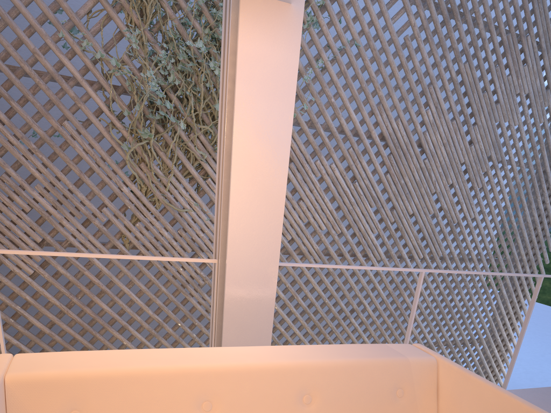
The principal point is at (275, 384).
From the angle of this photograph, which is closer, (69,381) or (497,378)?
(69,381)

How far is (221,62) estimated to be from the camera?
1116 mm

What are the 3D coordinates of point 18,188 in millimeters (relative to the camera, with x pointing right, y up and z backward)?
(-1267, 967, -2183)

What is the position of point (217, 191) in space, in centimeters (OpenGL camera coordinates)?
(-16, 53, -123)

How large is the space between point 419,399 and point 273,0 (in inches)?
37.7

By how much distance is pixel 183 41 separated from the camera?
2.32 meters

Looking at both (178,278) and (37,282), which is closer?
(178,278)

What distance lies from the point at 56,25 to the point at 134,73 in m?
0.36

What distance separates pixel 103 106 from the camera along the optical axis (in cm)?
220

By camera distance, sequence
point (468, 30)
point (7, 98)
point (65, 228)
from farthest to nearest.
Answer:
point (65, 228) > point (468, 30) > point (7, 98)

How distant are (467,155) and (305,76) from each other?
1.49 m

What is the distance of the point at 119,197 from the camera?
2.40m

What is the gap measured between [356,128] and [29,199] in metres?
1.99

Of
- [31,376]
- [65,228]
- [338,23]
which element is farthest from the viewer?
[65,228]

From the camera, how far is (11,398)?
0.77m

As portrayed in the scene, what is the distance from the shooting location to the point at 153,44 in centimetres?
219

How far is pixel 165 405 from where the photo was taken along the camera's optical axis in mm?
858

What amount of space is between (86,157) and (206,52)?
2.73ft

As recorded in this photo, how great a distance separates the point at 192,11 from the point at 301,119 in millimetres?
766

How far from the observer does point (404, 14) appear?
3829 millimetres

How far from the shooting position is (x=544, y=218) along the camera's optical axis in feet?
12.9

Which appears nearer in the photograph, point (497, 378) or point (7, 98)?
point (7, 98)

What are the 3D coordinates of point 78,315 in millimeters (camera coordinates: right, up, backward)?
(-1156, 403, -2602)
